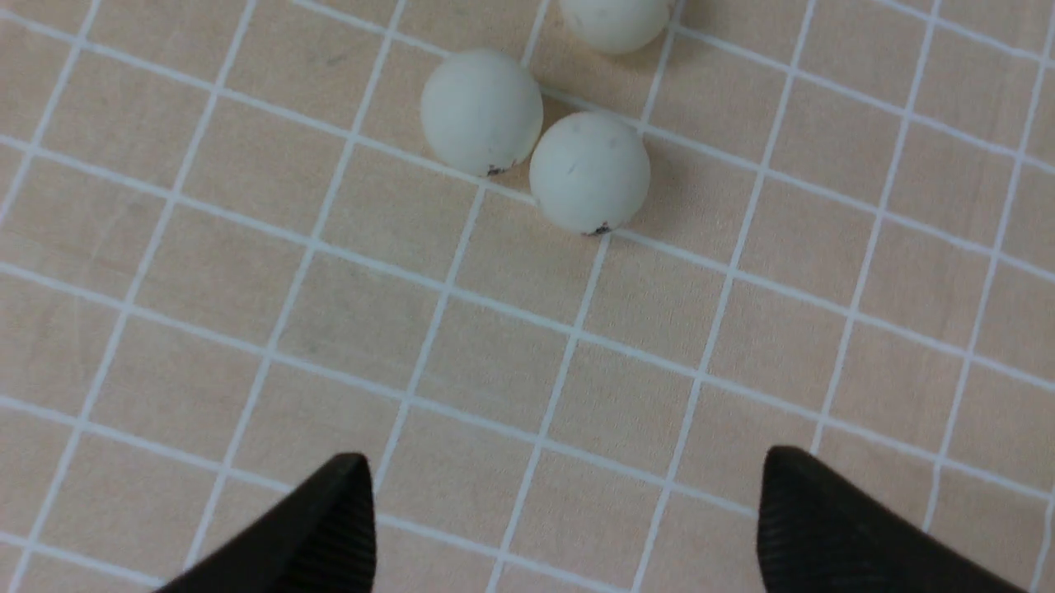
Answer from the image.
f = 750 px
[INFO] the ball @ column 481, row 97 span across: 4 cm
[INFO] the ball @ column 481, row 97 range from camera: 23 cm
